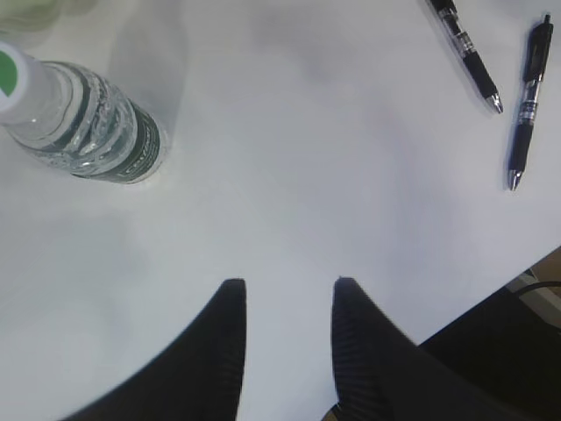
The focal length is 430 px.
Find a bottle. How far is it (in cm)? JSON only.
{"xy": [67, 116], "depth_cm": 21.8}
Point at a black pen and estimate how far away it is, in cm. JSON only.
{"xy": [540, 35], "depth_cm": 35.7}
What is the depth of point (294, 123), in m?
0.359
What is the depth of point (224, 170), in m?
0.357
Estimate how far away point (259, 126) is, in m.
0.359
